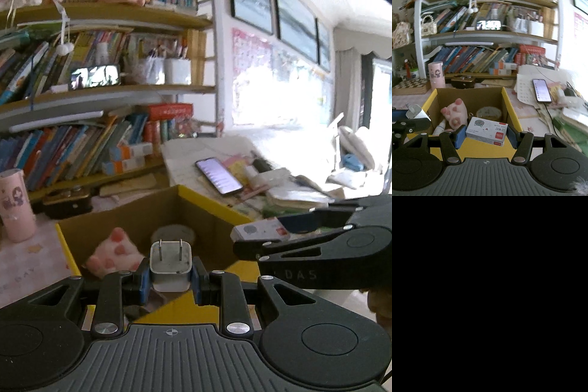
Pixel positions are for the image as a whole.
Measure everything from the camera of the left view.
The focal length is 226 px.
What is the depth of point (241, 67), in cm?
121.0
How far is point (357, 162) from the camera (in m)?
1.95
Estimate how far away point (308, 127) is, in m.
1.92
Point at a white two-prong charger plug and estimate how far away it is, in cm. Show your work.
Position in the image: (170, 264)
Edge pixels: (170, 241), (170, 292)
Span in the image = 292 - 241 = 51 px
True span: about 3.2 cm
Depth = focal length * true span / span in the image = 226 * 3.2 / 51 = 14.2 cm
